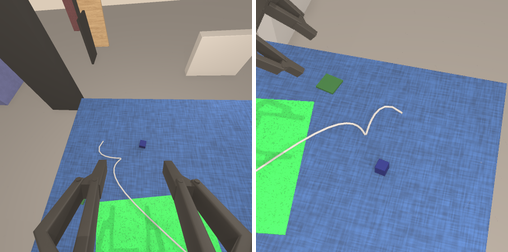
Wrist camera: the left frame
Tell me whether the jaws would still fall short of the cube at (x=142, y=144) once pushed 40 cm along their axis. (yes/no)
No

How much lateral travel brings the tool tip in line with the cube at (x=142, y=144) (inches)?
Right: 1.7 in

